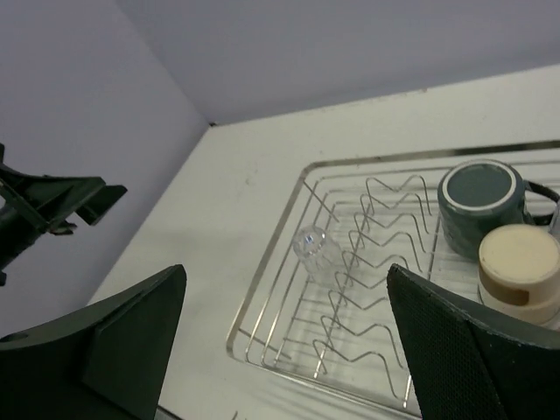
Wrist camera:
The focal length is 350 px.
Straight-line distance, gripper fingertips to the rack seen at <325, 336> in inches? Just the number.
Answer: 13.9
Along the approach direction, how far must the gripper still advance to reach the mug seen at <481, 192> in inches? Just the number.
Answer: 6.5
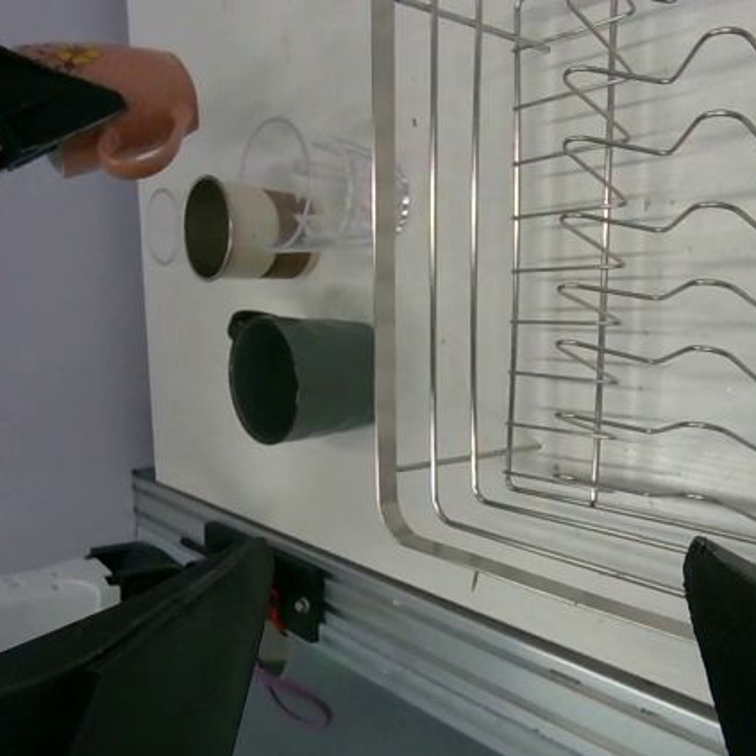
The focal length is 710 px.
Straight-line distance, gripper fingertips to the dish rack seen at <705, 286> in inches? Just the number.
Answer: 10.0
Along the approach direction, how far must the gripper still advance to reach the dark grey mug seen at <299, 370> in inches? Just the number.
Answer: 9.7
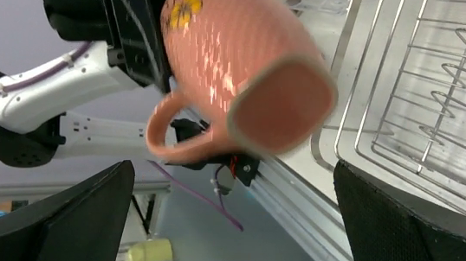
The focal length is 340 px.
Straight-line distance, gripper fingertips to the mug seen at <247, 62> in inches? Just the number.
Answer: 1.5
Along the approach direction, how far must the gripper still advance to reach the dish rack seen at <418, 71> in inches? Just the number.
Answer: 7.9
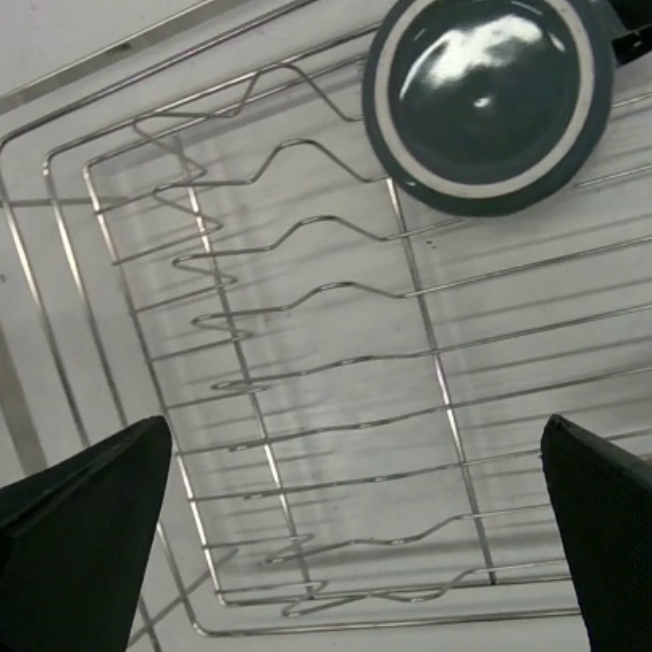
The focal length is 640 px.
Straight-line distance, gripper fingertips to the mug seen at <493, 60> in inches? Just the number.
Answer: 5.1
